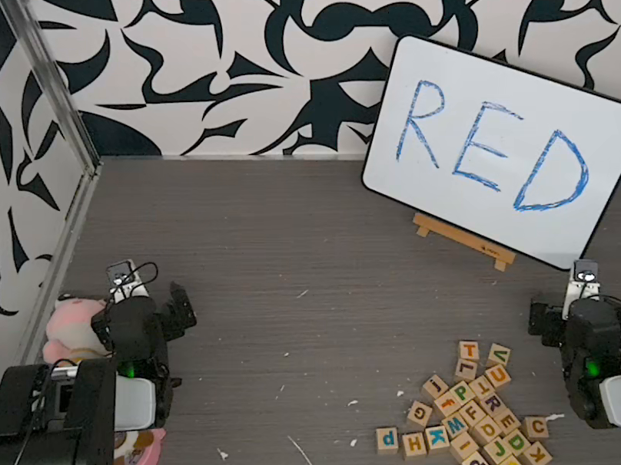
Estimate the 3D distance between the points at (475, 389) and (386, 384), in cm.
13.7
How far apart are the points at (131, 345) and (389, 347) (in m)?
0.42
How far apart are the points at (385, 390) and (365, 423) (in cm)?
6.1
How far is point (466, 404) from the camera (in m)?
0.87
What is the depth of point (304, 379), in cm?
92.9
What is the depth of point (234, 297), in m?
1.03
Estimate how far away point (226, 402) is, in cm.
90.1
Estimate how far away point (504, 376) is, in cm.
89.9
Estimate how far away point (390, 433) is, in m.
0.84
